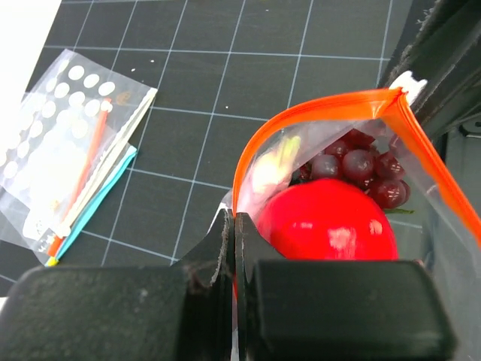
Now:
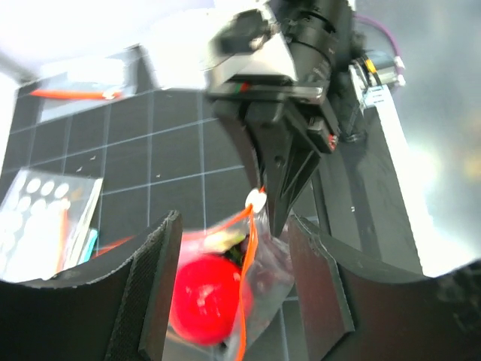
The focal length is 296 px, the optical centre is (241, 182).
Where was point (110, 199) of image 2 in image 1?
[159, 117]
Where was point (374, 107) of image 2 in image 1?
out of view
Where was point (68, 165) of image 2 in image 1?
[119, 60]
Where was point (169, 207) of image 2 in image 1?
[230, 148]
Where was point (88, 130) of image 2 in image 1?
[153, 25]
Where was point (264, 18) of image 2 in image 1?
out of view
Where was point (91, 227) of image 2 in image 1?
[130, 142]
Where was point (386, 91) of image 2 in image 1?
out of view
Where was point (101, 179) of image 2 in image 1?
[155, 89]
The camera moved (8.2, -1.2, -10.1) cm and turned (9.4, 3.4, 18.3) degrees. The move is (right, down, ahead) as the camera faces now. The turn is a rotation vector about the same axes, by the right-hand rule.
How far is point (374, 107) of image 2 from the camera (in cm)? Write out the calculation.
Same point in image 1: out of view, so can't triangulate
Estimated depth ~ 45.4 cm
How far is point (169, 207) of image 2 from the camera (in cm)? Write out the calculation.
Same point in image 1: (230, 148)
Lens distortion: small
Corrected for the turn = (230, 148) rotated by (-9.4, -3.4, -18.3) degrees = (210, 204)
Shift in x = 210 - 169 = 41 px
Pixels from centre = 210 - 241 = -31 px
Depth = (focal length * move right - pixels from centre * move ahead) / shift = (296 * 8.2 - (-31) * (-10.1)) / 41 = (2427.2 - 313.1) / 41 = 2114.1 / 41 = 51.6 cm
